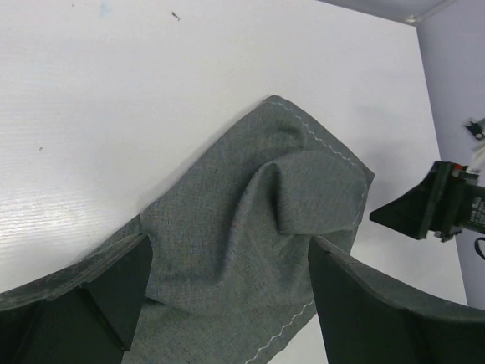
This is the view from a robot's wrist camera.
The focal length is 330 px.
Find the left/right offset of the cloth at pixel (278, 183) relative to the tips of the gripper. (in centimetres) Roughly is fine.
right: 5 centimetres
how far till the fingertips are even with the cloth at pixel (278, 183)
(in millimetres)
185 millimetres
